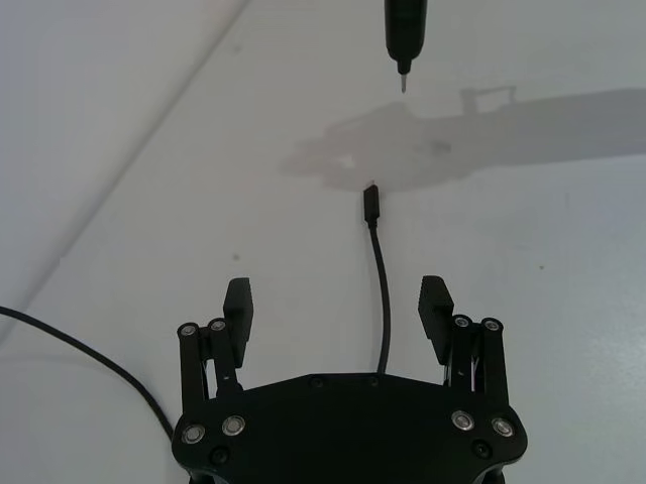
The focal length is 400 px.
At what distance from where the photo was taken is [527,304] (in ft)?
0.796

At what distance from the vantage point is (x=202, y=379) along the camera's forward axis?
0.124 meters

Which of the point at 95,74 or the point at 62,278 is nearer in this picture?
the point at 62,278

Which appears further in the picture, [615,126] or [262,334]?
[615,126]

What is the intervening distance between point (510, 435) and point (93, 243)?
1.048ft

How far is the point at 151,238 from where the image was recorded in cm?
30.7

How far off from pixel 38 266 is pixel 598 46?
543 mm

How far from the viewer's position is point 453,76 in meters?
0.368

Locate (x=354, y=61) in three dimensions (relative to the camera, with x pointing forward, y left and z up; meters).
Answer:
(0.400, -0.033, 0.185)

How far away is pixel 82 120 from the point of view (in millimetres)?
381

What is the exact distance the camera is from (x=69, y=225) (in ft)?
1.150

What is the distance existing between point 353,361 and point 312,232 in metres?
0.099

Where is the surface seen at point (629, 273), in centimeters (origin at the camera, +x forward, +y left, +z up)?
(24.5, -19.2, -1.9)

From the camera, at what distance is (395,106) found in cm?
35.4

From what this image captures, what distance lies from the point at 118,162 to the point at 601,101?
1.419 feet

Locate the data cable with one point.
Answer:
(384, 304)

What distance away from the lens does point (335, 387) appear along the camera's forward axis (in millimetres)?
106
